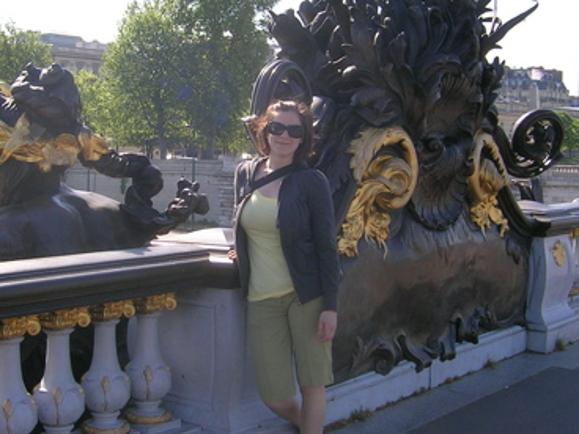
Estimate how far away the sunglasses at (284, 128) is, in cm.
433.0
